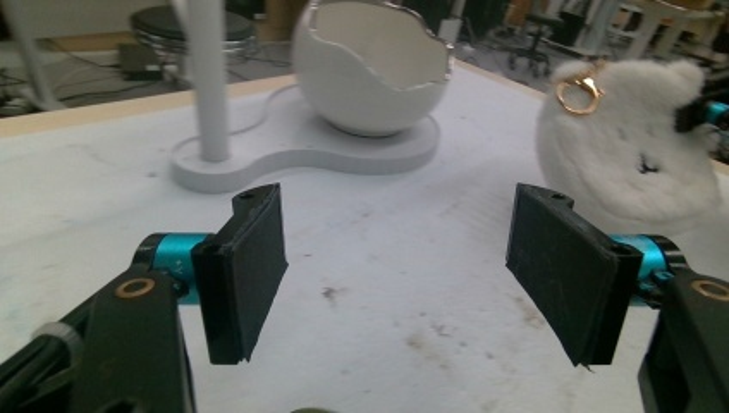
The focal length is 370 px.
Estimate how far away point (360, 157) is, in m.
0.299
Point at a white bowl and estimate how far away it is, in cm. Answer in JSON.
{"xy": [384, 38], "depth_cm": 36.0}
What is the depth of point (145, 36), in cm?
92.1
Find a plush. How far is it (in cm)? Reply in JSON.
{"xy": [626, 166], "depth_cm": 26.3}
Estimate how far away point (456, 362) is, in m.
0.183
